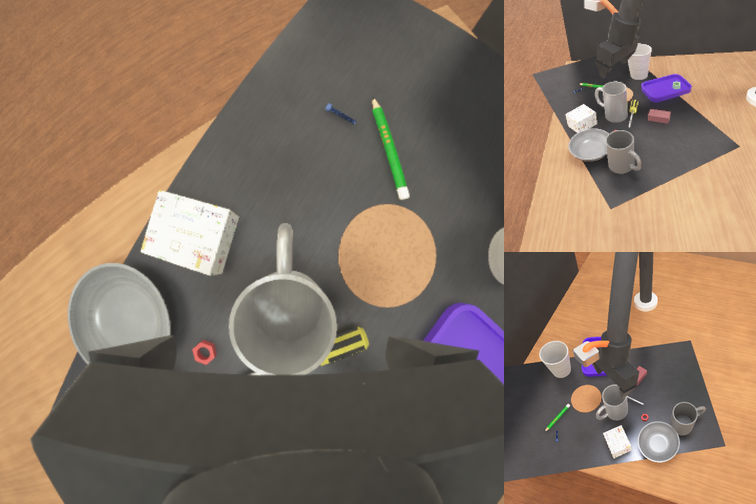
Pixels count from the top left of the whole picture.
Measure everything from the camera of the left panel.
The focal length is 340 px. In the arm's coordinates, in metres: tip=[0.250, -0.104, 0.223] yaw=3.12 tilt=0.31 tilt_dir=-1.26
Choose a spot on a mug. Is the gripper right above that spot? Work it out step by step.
Mug: pixel (283, 319)
Spot straight below the gripper: (290, 306)
Gap right in the picture ≈ -0.006 m
Gap up in the picture ≈ -0.012 m
Picture right, in the arm's axes = (cos(yaw), sin(yaw)) = (cos(3.12), sin(3.12)) = (-1.000, 0.022)
Picture up, in the arm's axes = (-sin(yaw), cos(yaw)) = (-0.022, -1.000)
Move = gap right × picture right + gap up × picture up = -0.006 × (-1.000, 0.022) + (-0.012) × (-0.022, -1.000) = (0.006, 0.012) m
Target = tip + move = (0.250, -0.104) + (0.006, 0.012) = (0.256, -0.092) m
Length of the move = √(0.006² + 0.012²) = 0.013 m
Lined up (within 0.02 m)? 0.013 < 0.02, so yes
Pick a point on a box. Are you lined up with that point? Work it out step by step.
Box: pixel (190, 233)
Spot straight below the gripper: (290, 306)
Gap right in the picture ≈ -0.080 m
Gap up in the picture ≈ 0.061 m
Picture right, in the arm's axes = (cos(yaw), sin(yaw)) = (cos(3.12), sin(3.12)) = (-1.000, 0.022)
Picture up, in the arm's axes = (-sin(yaw), cos(yaw)) = (-0.022, -1.000)
Move = gap right × picture right + gap up × picture up = -0.080 × (-1.000, 0.022) + 0.061 × (-0.022, -1.000) = (0.079, -0.063) m
Target = tip + move = (0.250, -0.104) + (0.079, -0.063) = (0.329, -0.167) m
Length of the move = √(0.079² + (-0.063)²) = 0.101 m
Lined up (within 0.02 m)? 0.101 ≥ 0.02, so no
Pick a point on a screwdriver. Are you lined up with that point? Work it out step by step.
Screwdriver: pixel (346, 345)
Spot straight below the gripper: (290, 306)
Gap right in the picture ≈ 0.050 m
Gap up in the picture ≈ -0.032 m
Picture right, in the arm's axes = (cos(yaw), sin(yaw)) = (cos(3.12), sin(3.12)) = (-1.000, 0.022)
Picture up, in the arm's axes = (-sin(yaw), cos(yaw)) = (-0.022, -1.000)
Move = gap right × picture right + gap up × picture up = 0.050 × (-1.000, 0.022) + (-0.032) × (-0.022, -1.000) = (-0.049, 0.033) m
Target = tip + move = (0.250, -0.104) + (-0.049, 0.033) = (0.201, -0.071) m
Length of the move = √((-0.049)² + 0.033²) = 0.059 m
Lined up (within 0.02 m)? 0.059 ≥ 0.02, so no
